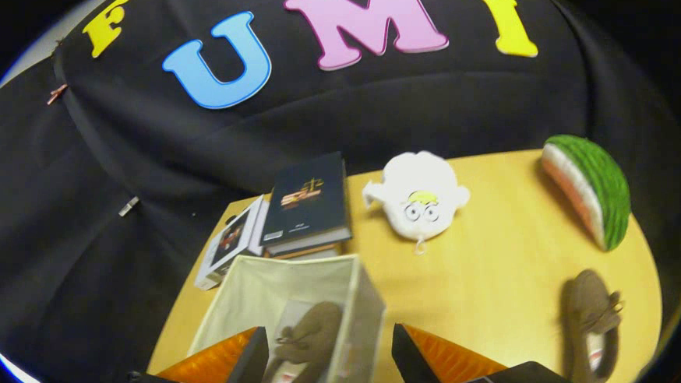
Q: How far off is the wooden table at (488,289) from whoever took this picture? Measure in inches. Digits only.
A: 12.7
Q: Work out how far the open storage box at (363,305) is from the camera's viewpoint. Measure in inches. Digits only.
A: 10.0
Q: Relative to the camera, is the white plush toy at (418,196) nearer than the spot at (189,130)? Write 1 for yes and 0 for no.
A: 1
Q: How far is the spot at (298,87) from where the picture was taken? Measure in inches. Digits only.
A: 25.7
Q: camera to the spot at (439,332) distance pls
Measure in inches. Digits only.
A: 11.7
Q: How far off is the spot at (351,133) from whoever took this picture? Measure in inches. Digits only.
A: 29.1
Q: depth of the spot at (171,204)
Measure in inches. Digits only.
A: 34.5
